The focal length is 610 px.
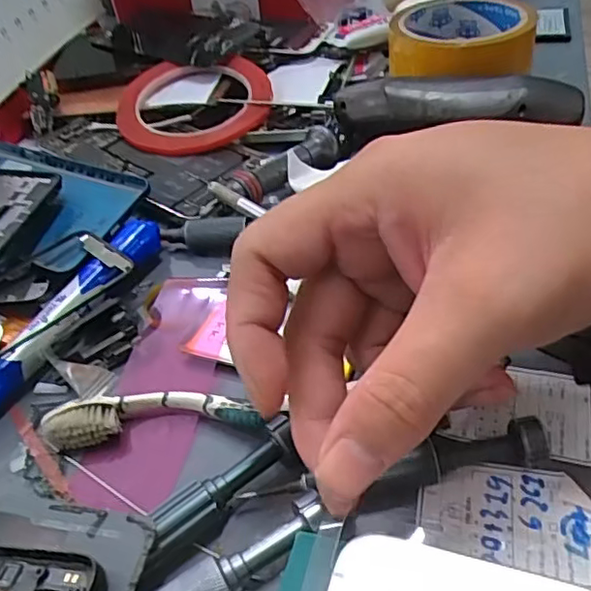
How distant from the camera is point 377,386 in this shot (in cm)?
16.5

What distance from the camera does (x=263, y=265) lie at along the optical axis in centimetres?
18.7

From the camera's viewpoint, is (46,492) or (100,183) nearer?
(46,492)

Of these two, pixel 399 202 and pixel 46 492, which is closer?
pixel 399 202

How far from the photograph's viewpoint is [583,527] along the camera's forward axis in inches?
7.73

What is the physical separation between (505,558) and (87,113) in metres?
0.400

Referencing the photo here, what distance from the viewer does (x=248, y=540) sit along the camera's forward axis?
8.14 inches

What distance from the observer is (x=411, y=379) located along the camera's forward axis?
16.0 cm

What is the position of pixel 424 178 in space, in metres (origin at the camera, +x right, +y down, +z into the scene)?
(0.036, -0.032, 0.167)

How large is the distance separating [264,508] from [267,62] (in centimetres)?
36.3

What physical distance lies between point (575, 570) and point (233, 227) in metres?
0.213

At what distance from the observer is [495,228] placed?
0.159m

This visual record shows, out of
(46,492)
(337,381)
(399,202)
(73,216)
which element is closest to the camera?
(399,202)

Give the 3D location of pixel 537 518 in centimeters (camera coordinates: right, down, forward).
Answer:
(8.0, 7.4, 20.1)

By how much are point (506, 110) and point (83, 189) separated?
0.252 meters

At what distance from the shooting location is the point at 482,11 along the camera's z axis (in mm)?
431

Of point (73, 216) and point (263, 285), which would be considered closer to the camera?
point (263, 285)

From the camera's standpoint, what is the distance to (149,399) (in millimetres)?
247

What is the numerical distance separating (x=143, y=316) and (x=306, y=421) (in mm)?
137

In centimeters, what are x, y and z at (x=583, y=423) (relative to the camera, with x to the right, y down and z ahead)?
(10.7, 4.8, 22.5)

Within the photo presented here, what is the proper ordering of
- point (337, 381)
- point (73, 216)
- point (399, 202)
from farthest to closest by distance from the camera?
point (73, 216), point (337, 381), point (399, 202)

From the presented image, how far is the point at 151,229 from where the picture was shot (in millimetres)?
318
